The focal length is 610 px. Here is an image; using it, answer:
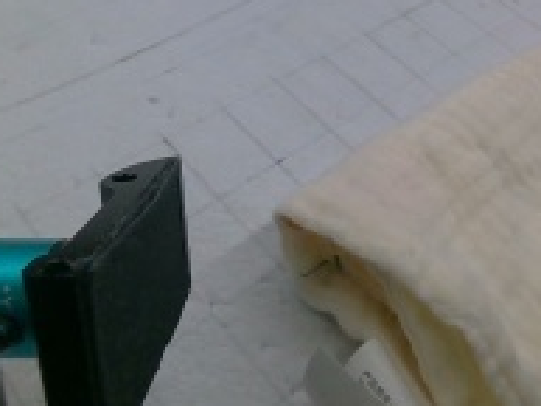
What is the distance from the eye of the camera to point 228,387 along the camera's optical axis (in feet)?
0.43

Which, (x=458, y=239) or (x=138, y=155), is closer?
(x=458, y=239)

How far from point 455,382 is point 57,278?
78 millimetres

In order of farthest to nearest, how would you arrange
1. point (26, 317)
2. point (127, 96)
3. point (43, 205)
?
point (127, 96), point (43, 205), point (26, 317)

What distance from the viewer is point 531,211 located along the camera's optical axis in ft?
0.47

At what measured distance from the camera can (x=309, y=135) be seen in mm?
173

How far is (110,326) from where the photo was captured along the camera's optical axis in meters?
0.07

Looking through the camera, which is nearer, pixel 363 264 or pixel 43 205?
pixel 363 264

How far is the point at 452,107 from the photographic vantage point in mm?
155

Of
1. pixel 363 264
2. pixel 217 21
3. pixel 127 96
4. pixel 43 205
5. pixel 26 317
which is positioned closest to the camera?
pixel 26 317

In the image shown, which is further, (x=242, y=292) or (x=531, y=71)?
(x=531, y=71)

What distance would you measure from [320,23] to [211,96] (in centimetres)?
5.1

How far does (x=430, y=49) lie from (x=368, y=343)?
4.62 inches

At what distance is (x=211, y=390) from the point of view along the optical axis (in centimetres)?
13.0

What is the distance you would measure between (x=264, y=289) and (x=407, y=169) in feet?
0.14

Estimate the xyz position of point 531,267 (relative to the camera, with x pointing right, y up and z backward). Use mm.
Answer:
(60, -15, -136)

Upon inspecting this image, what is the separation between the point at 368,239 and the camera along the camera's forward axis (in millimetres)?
120

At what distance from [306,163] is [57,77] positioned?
0.07 m

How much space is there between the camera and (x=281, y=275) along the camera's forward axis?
5.76 inches

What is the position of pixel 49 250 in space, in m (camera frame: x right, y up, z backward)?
(-0.027, -0.006, -0.078)

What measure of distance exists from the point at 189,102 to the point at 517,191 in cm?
9.3

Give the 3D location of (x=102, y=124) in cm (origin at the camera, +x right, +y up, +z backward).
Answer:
(-4.5, 2.1, -16.8)

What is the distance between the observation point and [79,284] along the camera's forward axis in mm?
68
